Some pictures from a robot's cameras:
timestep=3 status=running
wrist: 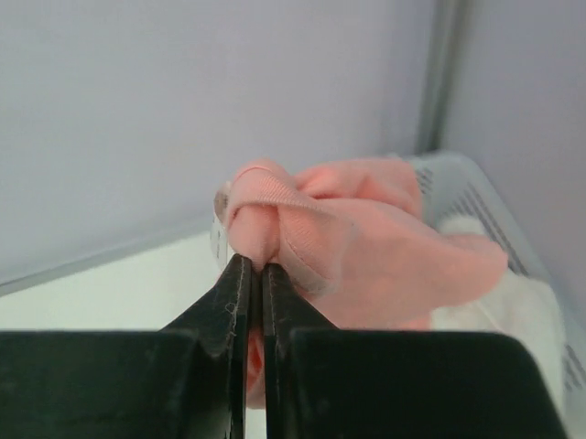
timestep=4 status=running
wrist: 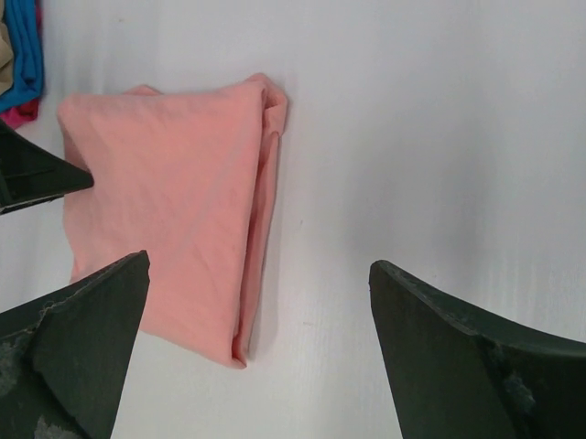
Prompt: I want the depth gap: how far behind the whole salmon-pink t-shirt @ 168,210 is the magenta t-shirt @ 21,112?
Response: 0.154 metres

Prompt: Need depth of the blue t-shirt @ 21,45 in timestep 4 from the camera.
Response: 0.476 metres

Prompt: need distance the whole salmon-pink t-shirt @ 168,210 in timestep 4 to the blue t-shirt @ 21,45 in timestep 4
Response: 0.347 metres

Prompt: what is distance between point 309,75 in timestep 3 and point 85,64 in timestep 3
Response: 0.257 metres

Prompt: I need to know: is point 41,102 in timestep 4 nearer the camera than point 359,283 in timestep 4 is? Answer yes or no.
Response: No

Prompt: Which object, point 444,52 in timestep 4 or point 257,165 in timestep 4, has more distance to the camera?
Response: Point 257,165 in timestep 4

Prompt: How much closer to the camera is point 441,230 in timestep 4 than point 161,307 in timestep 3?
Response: 0.359 metres

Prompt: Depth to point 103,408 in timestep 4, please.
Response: 0.106 metres

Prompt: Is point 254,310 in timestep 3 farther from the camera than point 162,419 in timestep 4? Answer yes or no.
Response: No

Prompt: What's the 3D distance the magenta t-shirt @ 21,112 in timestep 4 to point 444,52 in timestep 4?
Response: 0.512 metres

